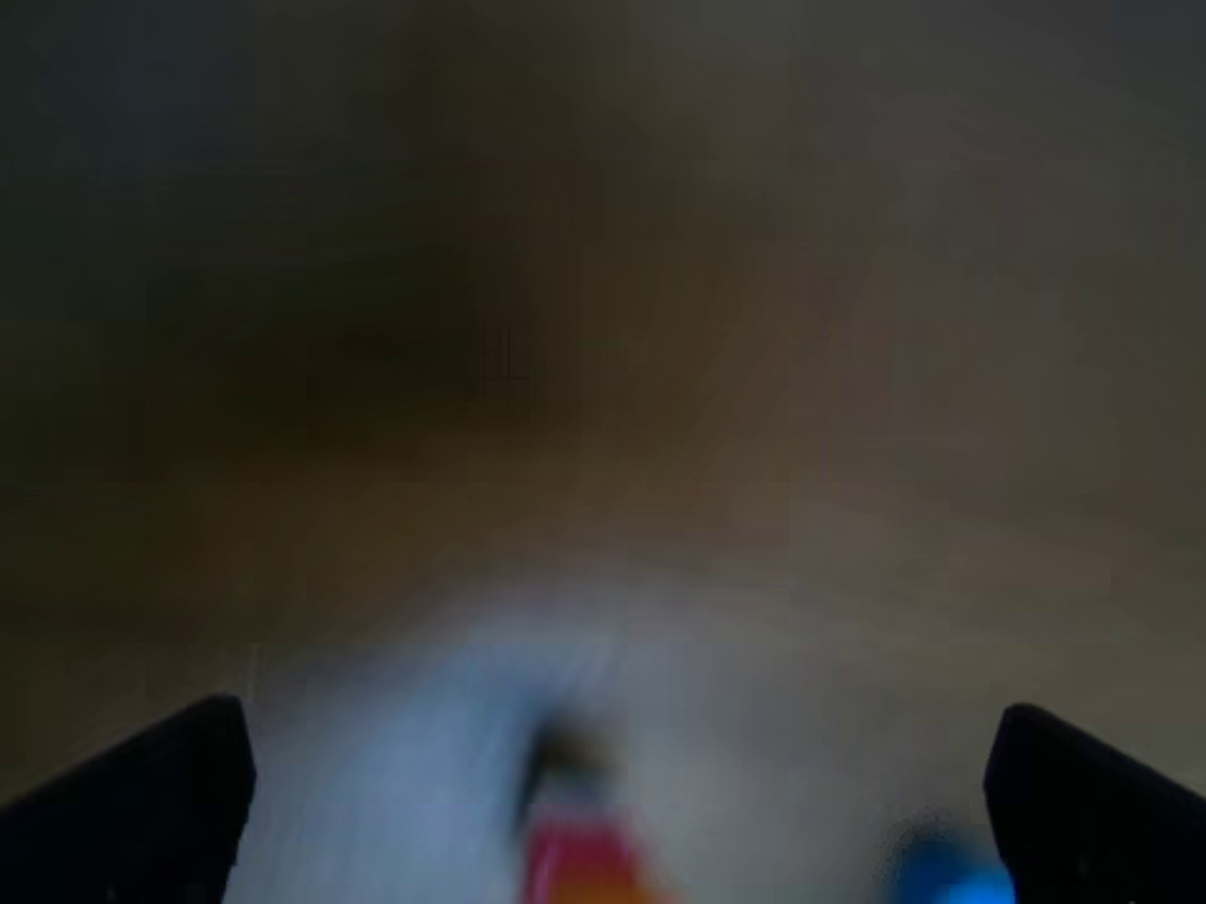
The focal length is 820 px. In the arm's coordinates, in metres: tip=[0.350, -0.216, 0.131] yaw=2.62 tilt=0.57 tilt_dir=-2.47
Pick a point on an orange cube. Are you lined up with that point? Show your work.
Orange cube: at (576, 862)
Going straight down, the gripper lands at: (507, 604)
Offset right in the image ≈ 0.014 m
Offset up in the image ≈ -0.055 m
Image right, in the arm's axes = (cos(yaw), sin(yaw)) = (cos(2.62), sin(2.62)) = (-0.867, 0.498)
Image up, in the arm's axes = (-sin(yaw), cos(yaw)) = (-0.498, -0.867)
Move = offset right * image right + offset up * image up = 0.014 * (-0.867, 0.498) + (-0.055) * (-0.498, -0.867) = (0.015, 0.055) m
New position = tip + move = (0.350, -0.216) + (0.015, 0.055) = (0.365, -0.161) m
Length of the move = sqrt(0.015^2 + 0.055^2) = 0.057 m
Lined up (within 0.02 m)? 0.057 >= 0.02, so no
